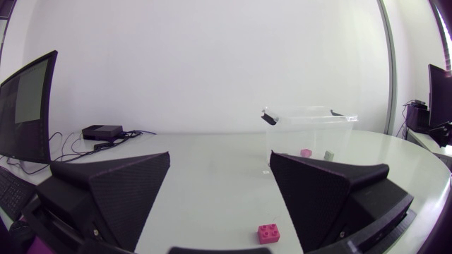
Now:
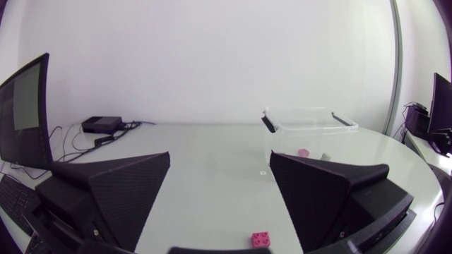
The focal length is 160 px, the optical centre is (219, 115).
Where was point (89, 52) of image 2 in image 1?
[93, 61]
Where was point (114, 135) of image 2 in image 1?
[114, 142]
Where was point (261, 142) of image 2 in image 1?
[262, 147]
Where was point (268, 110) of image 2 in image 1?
[268, 109]
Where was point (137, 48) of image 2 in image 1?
[140, 58]
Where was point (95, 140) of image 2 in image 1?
[95, 145]
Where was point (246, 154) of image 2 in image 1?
[247, 157]
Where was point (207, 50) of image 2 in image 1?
[207, 60]
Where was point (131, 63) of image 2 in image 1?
[133, 73]
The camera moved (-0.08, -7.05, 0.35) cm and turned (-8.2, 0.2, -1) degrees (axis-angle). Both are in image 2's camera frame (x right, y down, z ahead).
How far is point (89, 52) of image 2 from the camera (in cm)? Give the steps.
Match in image 1: (93, 61)
Lens distortion: too large to triangulate
Estimated depth ≈ 66.6 cm
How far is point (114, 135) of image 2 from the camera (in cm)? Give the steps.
Match in image 1: (114, 142)
Lens distortion: too large to triangulate
Estimated depth ≈ 65.8 cm
